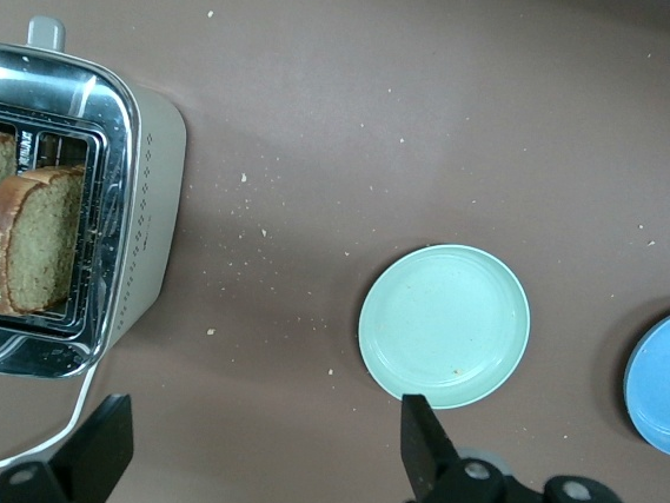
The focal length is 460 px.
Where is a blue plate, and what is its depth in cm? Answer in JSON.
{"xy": [648, 382], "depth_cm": 55.3}
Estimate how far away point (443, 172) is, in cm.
51.6
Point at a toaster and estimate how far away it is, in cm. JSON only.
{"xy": [72, 113], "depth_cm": 32.1}
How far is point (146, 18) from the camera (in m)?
0.483
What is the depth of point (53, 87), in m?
0.317
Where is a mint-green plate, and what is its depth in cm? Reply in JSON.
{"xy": [443, 323], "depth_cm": 53.9}
